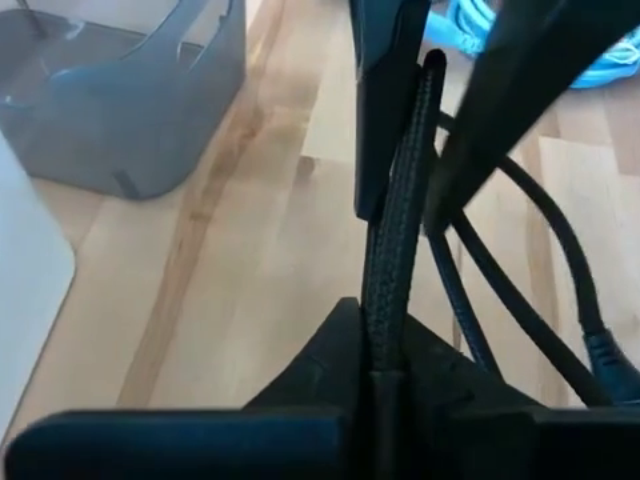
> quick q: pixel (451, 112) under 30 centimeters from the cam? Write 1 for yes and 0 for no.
1
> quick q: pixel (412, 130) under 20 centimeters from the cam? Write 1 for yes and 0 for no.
1
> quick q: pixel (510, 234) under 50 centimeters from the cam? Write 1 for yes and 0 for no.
1
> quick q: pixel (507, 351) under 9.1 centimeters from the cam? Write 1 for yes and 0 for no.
0
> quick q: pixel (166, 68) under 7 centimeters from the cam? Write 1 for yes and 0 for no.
0
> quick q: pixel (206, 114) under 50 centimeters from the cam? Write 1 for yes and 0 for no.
1
